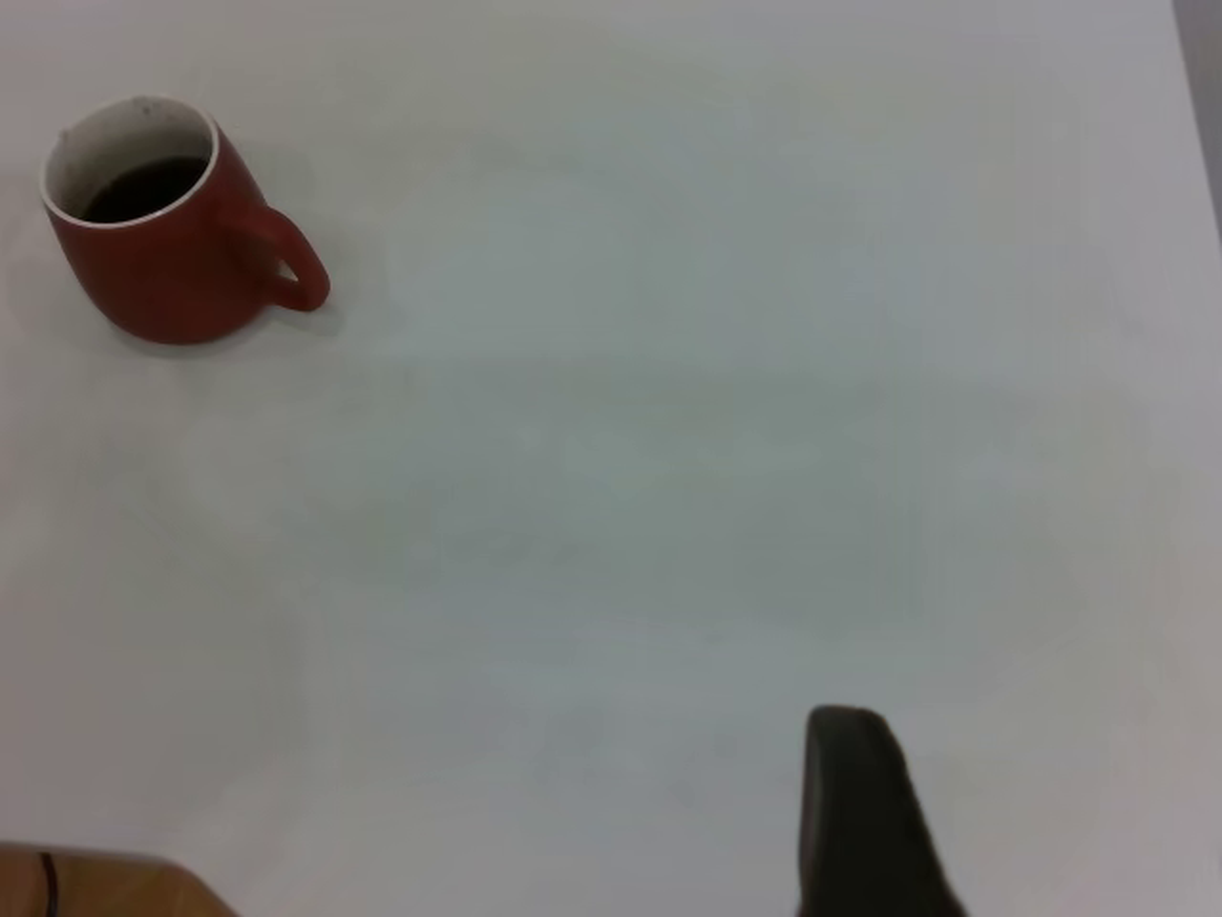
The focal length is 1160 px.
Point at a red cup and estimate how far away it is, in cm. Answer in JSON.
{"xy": [184, 272], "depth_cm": 53.3}
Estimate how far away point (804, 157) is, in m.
0.628
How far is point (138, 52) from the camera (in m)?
0.675
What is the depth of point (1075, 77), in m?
0.652
